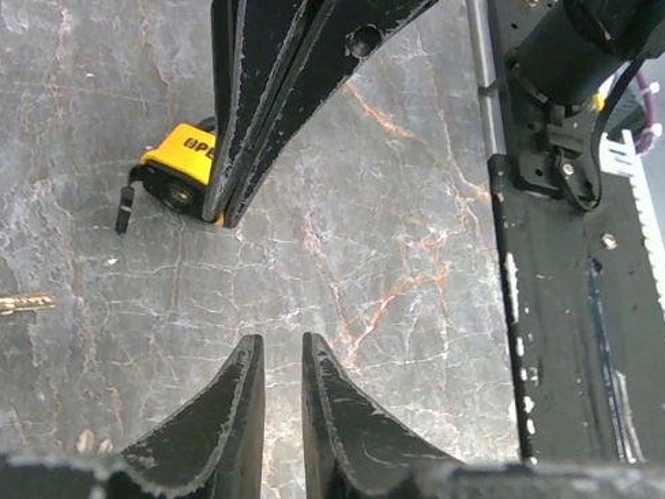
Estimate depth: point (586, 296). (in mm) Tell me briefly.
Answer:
The camera is separated from point (586, 296) by 380 millimetres.
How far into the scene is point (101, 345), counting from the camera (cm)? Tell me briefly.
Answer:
The camera sees point (101, 345) at a depth of 26.4 centimetres.
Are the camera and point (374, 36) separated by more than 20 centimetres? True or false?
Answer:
false
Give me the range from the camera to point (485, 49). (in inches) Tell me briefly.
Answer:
Point (485, 49) appears at a camera distance of 18.1 inches.
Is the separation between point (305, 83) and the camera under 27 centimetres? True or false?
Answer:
true
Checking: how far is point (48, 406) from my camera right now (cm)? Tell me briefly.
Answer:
From the lens, point (48, 406) is about 24.4 centimetres away.
